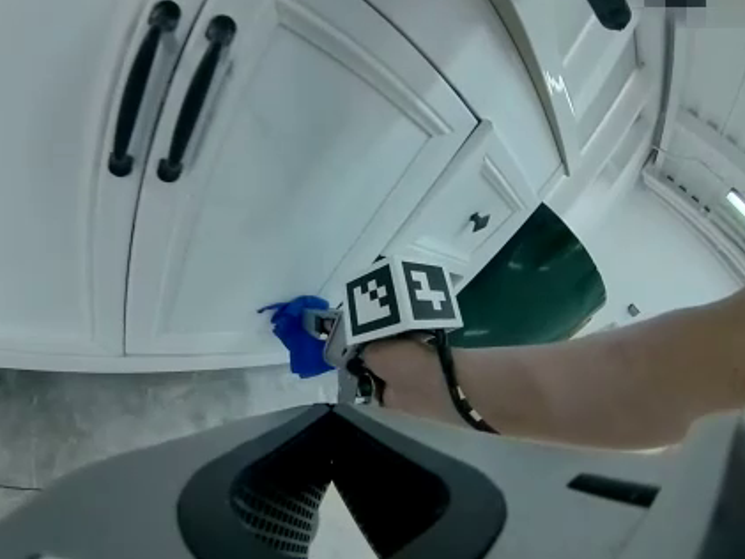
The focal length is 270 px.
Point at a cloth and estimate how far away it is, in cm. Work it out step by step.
Location: (296, 336)
Edges: (291, 301), (311, 378)
Apparent size = √((311 - 291)² + (378 - 301)²) = 80 px
True size ≈ 10.8 cm
Distance = focal length · true size / apparent size = 270 · 10.8 / 80 = 36.5 cm
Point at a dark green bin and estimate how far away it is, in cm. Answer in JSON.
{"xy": [540, 273], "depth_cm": 74.1}
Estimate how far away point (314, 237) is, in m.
0.308
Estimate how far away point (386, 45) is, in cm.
17.8
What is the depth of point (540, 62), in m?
0.215
